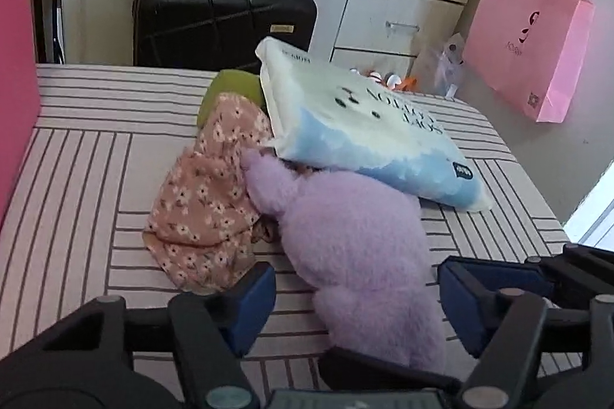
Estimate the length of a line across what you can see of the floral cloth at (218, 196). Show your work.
Actual size ≈ 4.4 cm
Endpoints: (168, 171), (260, 217)
Apparent size = √((260 − 168)² + (217 − 171)²) = 103 px
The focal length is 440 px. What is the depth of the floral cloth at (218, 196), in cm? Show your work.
Depth = focal length × actual size ÷ apparent size = 440 × 4.4 ÷ 103 = 18.8 cm
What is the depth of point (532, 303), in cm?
9.9
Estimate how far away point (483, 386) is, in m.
0.063
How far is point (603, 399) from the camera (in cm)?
5.1
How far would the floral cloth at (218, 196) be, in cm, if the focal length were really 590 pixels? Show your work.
Depth = focal length × actual size ÷ apparent size = 590 × 4.4 ÷ 103 = 25.2 cm
